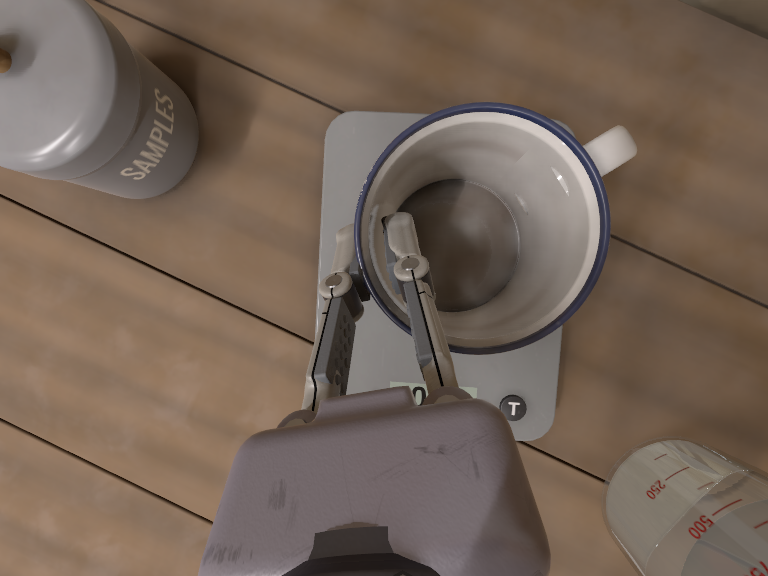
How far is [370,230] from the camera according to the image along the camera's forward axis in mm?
124

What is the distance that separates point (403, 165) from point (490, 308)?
8.8cm

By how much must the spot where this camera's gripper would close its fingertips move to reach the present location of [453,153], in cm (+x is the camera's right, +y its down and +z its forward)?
(3.4, -4.7, 1.3)

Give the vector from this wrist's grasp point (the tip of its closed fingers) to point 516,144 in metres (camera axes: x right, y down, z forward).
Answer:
(0.054, -0.042, -0.007)

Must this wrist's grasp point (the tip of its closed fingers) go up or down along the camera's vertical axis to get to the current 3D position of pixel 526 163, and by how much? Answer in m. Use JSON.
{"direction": "up", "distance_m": 0.038}

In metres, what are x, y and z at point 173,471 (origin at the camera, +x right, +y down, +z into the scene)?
(-0.166, 0.145, 0.246)

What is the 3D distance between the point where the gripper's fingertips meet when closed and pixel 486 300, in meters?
0.09

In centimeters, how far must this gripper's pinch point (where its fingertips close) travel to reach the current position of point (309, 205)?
12.6

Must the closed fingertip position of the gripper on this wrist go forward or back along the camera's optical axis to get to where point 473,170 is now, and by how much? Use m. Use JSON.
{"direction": "forward", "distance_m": 0.035}

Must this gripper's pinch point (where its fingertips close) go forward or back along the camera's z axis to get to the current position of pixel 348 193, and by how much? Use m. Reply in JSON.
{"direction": "forward", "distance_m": 0.085}

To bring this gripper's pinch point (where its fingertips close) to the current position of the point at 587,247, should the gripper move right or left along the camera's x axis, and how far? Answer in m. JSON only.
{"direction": "right", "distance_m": 0.075}

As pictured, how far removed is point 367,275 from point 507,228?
0.354 feet

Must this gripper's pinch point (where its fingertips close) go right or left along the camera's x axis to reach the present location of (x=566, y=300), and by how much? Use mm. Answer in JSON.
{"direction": "right", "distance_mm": 68}

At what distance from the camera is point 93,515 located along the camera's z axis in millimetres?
250

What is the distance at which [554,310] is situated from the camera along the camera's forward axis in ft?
0.37

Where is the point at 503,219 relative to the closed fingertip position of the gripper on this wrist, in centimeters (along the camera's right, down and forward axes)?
(7.2, -2.6, 5.3)

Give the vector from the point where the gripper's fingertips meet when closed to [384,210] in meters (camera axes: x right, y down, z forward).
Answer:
(0.003, -0.023, 0.021)

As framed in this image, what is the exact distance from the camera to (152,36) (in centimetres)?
23.2

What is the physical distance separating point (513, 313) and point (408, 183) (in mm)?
81

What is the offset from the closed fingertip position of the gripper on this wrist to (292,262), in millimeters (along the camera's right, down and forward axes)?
(-66, -5, 106)
